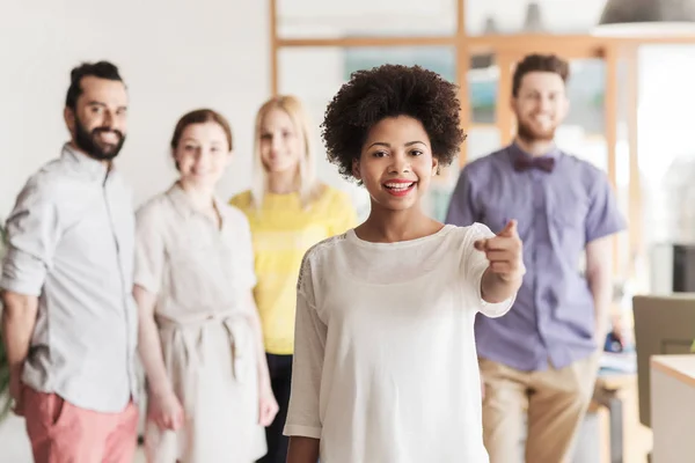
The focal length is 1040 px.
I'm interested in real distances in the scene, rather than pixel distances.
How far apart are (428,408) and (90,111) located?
1.85 metres

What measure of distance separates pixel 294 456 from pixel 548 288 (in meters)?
1.68

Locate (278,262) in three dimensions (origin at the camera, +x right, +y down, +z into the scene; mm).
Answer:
(-236, 105, 3555)

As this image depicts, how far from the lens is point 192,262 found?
11.1 feet

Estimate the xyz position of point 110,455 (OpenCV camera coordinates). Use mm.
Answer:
(-702, 665, 3074)

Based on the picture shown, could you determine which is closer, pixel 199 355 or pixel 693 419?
pixel 693 419

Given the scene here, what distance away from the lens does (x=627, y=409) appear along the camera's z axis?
12.9ft

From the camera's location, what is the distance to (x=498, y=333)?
129 inches

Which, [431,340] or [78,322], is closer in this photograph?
[431,340]

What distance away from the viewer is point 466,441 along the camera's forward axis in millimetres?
1663

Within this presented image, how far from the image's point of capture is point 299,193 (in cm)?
359

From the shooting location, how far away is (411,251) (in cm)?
173

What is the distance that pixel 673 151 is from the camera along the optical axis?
6.48 metres

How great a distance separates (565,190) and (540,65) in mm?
413

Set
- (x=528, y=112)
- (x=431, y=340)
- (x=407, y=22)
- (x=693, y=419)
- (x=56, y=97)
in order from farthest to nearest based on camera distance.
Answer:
(x=407, y=22)
(x=56, y=97)
(x=528, y=112)
(x=693, y=419)
(x=431, y=340)

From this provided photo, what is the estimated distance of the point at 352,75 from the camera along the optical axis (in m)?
1.84

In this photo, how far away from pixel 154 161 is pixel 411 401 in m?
3.90

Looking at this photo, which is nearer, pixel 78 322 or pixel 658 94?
pixel 78 322

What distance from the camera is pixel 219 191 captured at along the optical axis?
5660 millimetres

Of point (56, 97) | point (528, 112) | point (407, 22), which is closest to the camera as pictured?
point (528, 112)

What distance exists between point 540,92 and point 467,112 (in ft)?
10.2

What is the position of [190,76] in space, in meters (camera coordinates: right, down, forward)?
(-0.85, -0.84, 5.61)

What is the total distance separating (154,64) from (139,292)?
2409 mm
